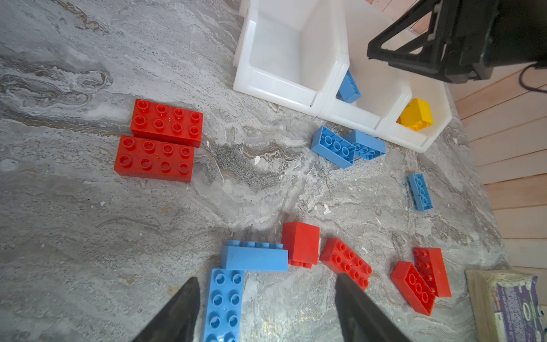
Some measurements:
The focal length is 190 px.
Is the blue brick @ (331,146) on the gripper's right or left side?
I'd say right.
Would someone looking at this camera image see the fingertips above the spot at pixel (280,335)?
Yes.
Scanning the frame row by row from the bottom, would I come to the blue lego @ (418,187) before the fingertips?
No.
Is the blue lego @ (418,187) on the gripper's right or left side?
I'd say right.
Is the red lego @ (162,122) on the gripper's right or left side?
I'd say left.
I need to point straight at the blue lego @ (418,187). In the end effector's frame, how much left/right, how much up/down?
Move 286 mm right and 89 mm down.
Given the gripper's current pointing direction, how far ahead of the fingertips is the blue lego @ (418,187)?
About 247 mm along the axis.
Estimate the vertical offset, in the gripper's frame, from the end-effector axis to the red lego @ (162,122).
Shift 47 mm up.
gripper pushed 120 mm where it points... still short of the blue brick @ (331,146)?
yes
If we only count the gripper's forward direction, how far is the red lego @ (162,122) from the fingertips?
I'd say 132 mm.
